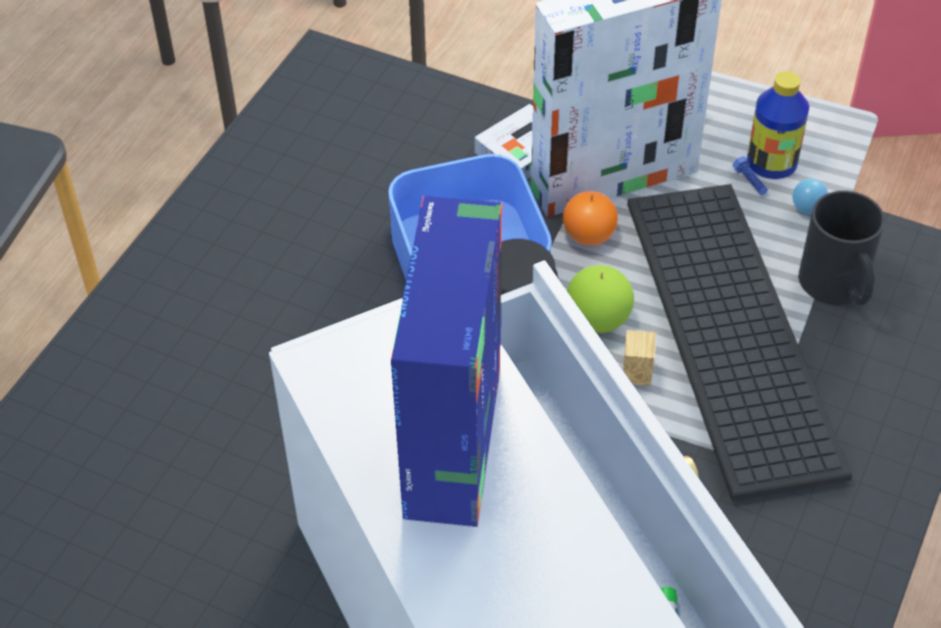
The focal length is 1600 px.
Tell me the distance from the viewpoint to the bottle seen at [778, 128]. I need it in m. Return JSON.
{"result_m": 1.90}

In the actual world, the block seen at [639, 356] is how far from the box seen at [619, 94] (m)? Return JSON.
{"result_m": 0.31}

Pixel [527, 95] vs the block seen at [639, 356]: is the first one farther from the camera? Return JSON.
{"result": true}

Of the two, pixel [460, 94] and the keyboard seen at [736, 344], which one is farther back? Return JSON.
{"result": "pixel [460, 94]"}

